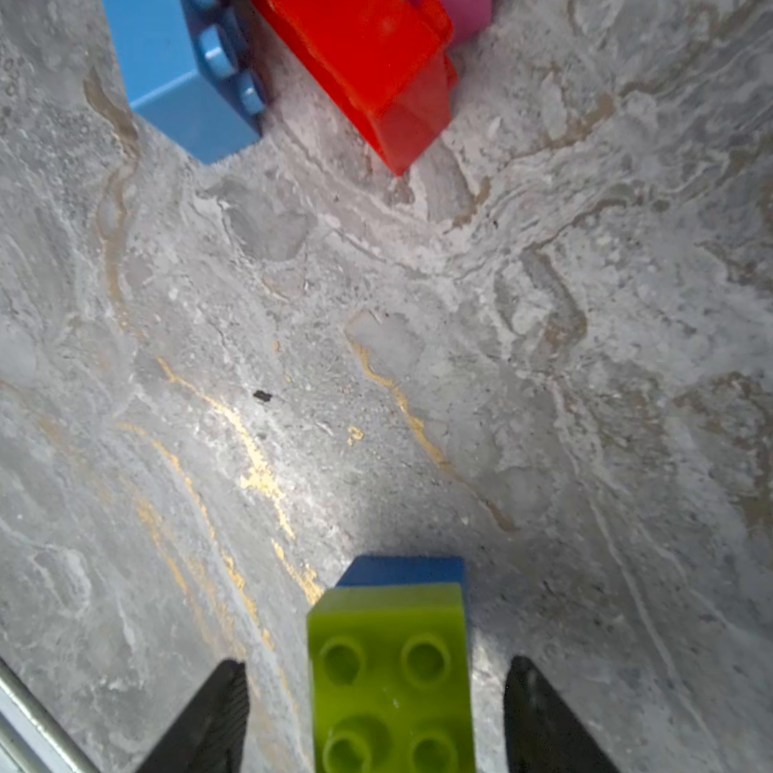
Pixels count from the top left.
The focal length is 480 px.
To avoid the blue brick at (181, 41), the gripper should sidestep right.
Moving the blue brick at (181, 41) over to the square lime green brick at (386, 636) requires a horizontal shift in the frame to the right.
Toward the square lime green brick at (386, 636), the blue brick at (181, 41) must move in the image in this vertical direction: down.
